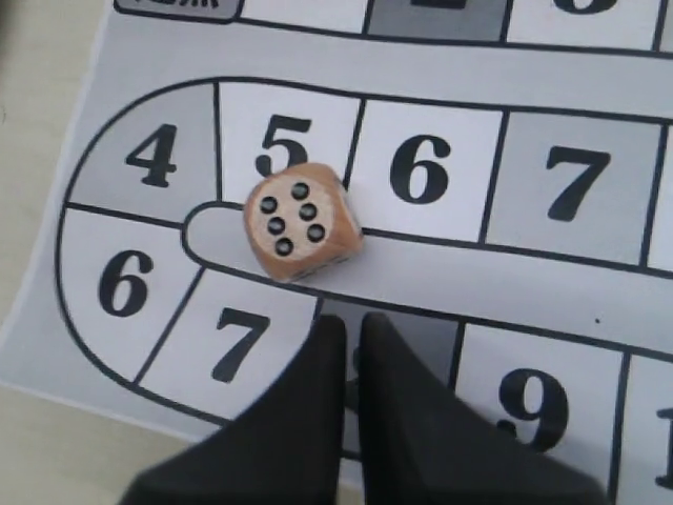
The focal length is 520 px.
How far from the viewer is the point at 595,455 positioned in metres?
0.148

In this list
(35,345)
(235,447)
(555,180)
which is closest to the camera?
(235,447)

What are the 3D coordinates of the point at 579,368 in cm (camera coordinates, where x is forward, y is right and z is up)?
(15.2, 7.1, -4.0)

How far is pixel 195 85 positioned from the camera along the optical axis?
190 millimetres

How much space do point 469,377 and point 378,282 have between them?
4.0 centimetres

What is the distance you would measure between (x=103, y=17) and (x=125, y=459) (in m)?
0.162

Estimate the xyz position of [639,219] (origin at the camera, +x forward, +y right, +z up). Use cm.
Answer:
(15.5, 9.0, 0.4)

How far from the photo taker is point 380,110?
17.5 cm

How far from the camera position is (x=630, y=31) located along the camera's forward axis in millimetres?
163

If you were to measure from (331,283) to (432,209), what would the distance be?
4.1cm

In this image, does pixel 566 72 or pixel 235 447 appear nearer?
pixel 235 447

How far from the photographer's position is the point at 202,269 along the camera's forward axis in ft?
0.587

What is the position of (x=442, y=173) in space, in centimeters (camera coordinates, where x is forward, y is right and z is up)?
(16.8, 3.5, 1.9)

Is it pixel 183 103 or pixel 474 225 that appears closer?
pixel 474 225

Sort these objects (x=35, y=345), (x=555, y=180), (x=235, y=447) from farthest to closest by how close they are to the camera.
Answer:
(x=35, y=345), (x=555, y=180), (x=235, y=447)

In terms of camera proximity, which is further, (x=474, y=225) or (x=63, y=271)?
(x=63, y=271)

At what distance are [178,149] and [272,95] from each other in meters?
0.039

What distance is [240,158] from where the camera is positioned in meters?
0.183

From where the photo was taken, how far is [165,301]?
180 mm

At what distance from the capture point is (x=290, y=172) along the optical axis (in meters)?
0.149

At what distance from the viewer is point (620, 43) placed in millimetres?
163

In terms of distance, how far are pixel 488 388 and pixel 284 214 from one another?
0.263 ft
